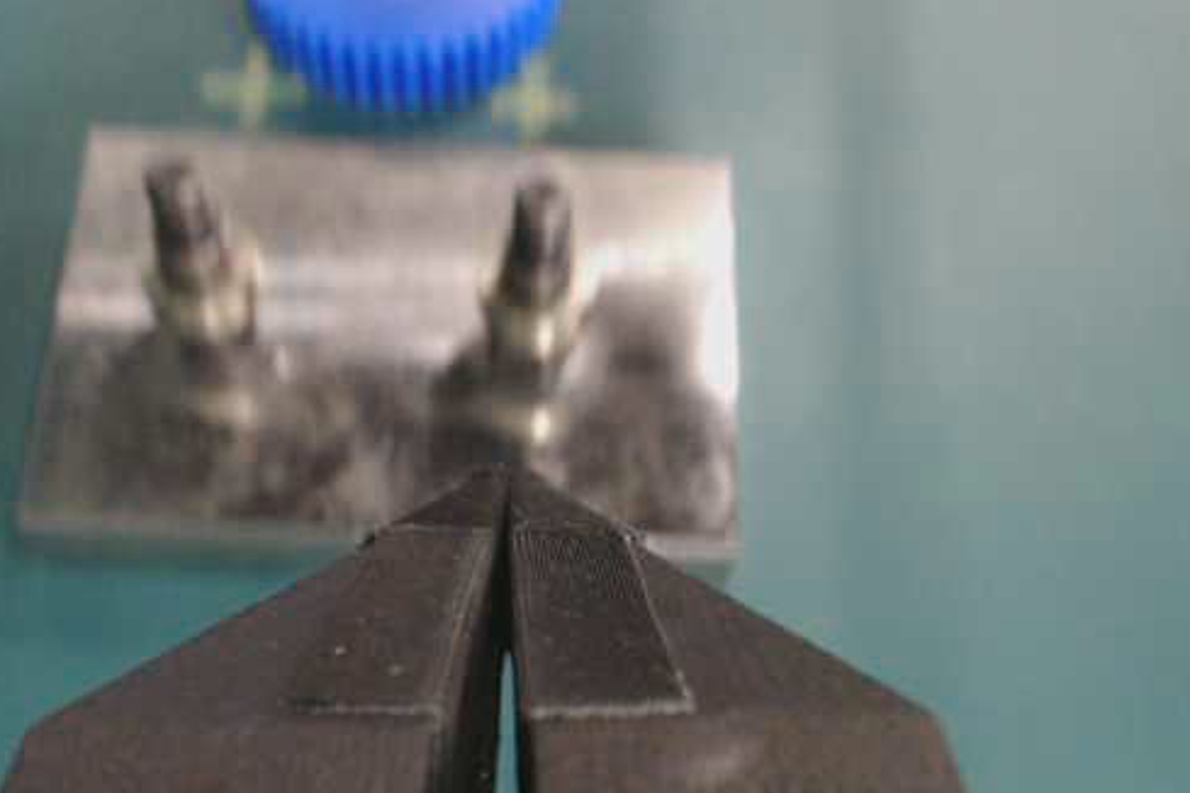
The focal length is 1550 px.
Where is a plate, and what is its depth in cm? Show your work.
Pixel: (397, 183)
Endpoints: (51, 326), (738, 368)
Size in pixels = √((738 − 51)² + (368 − 326)²) = 688 px
True size ≈ 14.8 cm
Distance from the camera = focal length × true size ÷ size in pixels = 1550 × 14.8 ÷ 688 = 33.3 cm
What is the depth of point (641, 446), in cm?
32.5
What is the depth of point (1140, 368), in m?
0.361
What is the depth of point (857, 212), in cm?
37.8
